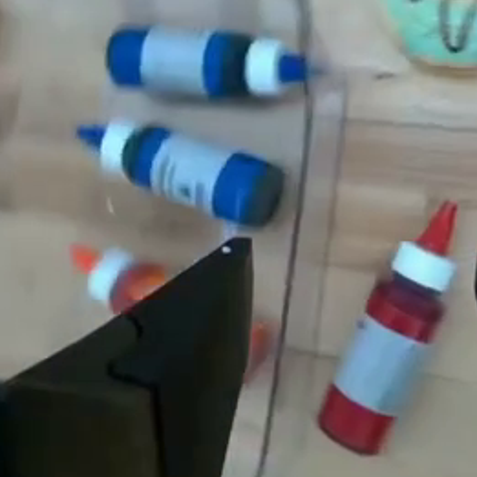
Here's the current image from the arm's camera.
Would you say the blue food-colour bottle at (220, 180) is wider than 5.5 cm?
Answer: no
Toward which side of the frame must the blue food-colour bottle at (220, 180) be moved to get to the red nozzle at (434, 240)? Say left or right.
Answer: right
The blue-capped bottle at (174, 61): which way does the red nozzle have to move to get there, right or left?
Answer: left
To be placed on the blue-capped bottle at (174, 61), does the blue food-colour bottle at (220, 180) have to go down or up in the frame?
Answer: up
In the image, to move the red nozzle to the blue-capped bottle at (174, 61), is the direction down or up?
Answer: up
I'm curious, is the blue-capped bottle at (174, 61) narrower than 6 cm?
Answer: yes
